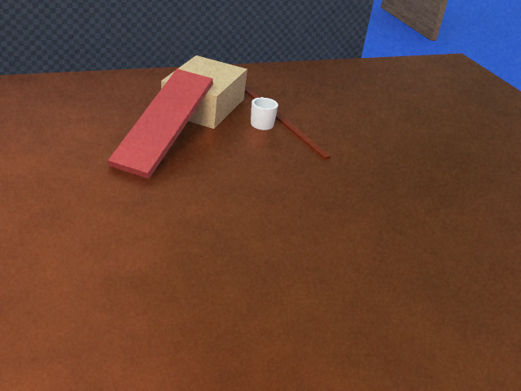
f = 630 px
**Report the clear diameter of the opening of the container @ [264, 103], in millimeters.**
30 mm

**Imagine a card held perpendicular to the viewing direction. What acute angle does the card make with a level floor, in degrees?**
56 degrees

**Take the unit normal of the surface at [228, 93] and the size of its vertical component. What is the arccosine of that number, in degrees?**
89 degrees

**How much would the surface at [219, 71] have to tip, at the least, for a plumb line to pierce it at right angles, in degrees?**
0 degrees

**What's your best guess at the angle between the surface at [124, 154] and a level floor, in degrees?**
18 degrees

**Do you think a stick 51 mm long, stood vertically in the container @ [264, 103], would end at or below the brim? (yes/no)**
no

